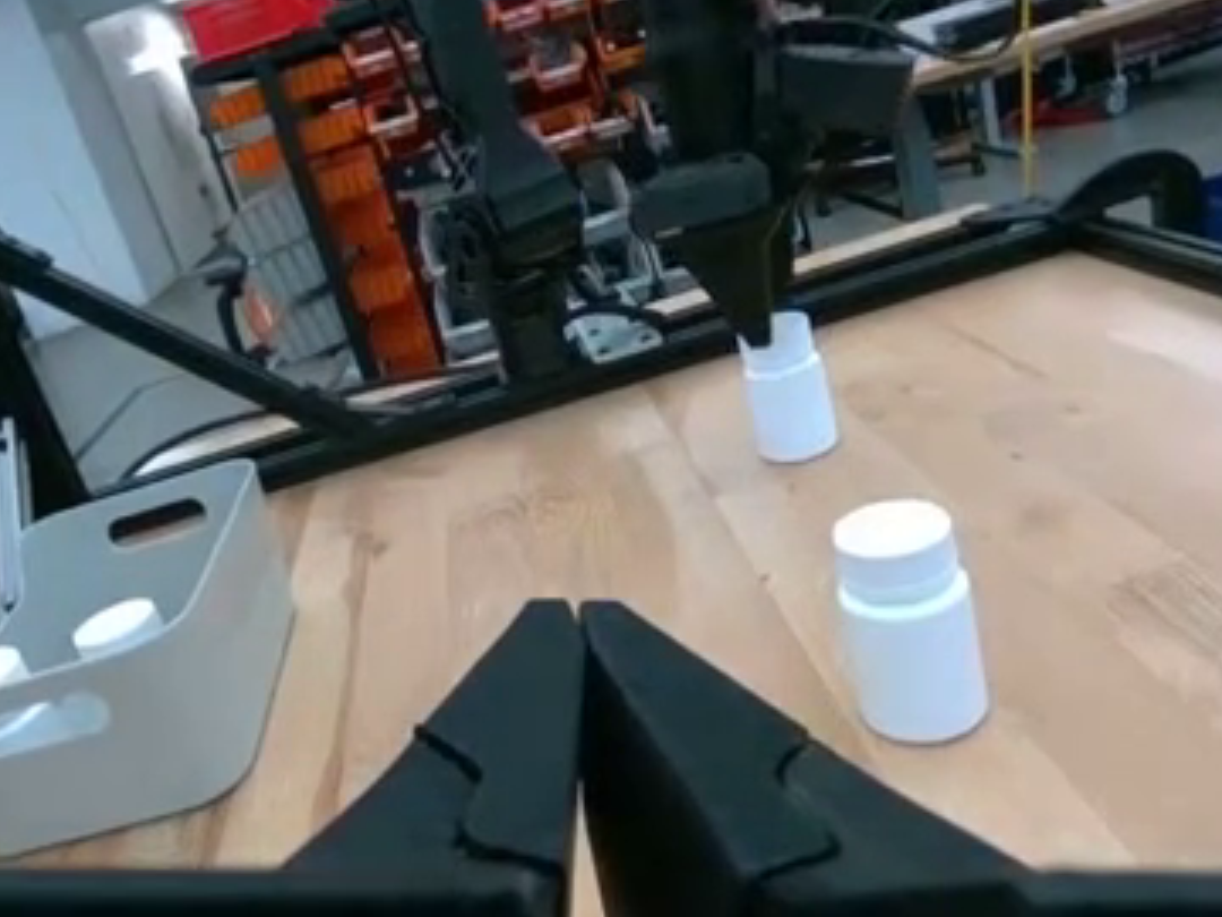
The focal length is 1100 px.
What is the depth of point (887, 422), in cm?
58.6
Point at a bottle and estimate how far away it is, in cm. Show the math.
Position in the image: (911, 640)
Endpoints: (890, 504), (927, 743)
Apparent size = √((927 − 890)² + (743 − 504)²) = 242 px
Real size ≈ 7.9 cm
Depth = focal length × real size ÷ apparent size = 1100 × 7.9 ÷ 242 = 35.9 cm
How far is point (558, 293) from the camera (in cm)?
75.8
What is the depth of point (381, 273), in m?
3.076
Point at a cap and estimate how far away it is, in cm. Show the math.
Position in the image: (897, 548)
Endpoints: (840, 561), (954, 543)
Apparent size = √((954 − 840)² + (561 − 543)²) = 115 px
Real size ≈ 3.4 cm
Depth = focal length × real size ÷ apparent size = 1100 × 3.4 ÷ 115 = 32.5 cm
